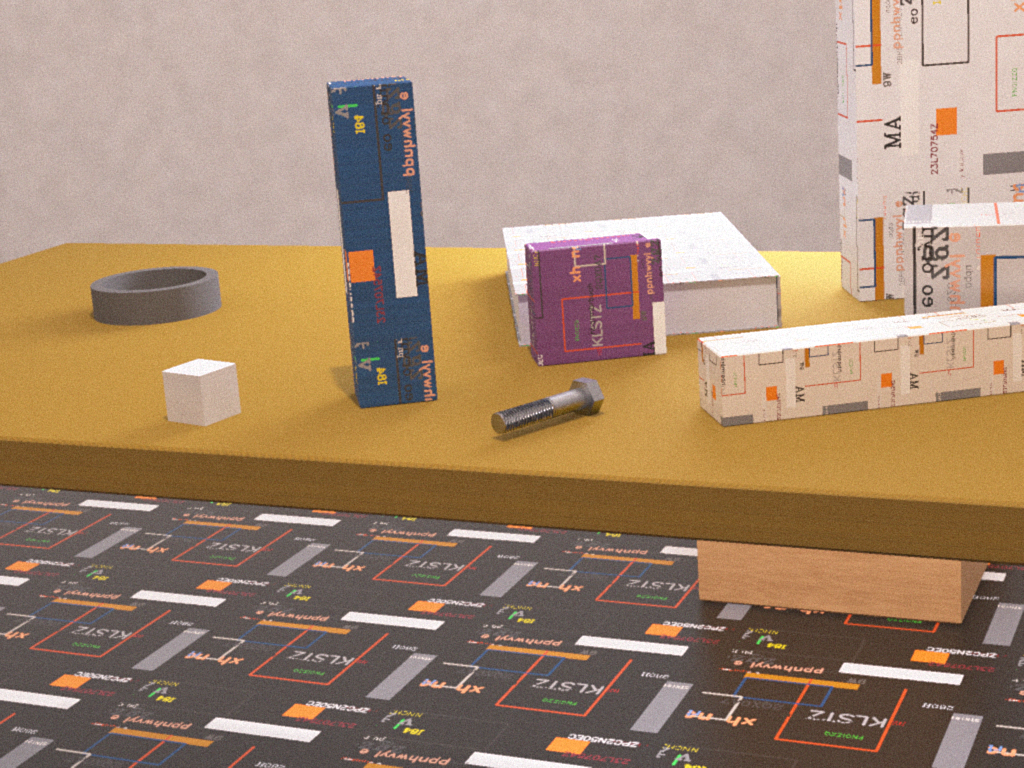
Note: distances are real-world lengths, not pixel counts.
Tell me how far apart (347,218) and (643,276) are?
0.19 metres

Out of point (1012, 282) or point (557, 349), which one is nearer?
point (1012, 282)

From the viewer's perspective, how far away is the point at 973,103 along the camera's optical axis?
117.0 cm

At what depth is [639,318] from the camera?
1.09 metres

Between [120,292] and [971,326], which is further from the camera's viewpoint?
[120,292]

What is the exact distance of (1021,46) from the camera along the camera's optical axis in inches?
45.77

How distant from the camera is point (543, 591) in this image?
2.56 metres

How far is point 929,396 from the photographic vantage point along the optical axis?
3.134 feet

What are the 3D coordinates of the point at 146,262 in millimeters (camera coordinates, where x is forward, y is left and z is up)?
(1523, 309, 103)

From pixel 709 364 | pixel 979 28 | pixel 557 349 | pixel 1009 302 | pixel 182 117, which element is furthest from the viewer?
pixel 182 117

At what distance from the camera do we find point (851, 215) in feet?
3.94

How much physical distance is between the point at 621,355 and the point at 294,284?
0.38 meters

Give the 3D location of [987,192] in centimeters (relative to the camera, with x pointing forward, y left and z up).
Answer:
(118.5, -31.3, 12.6)

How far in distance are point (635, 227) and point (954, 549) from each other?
0.57 meters

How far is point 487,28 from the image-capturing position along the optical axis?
4.45m

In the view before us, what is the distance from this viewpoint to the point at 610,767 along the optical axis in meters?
2.03

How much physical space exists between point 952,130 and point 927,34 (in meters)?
0.07

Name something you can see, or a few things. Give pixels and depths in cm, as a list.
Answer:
- box (382,240): 100.0 cm
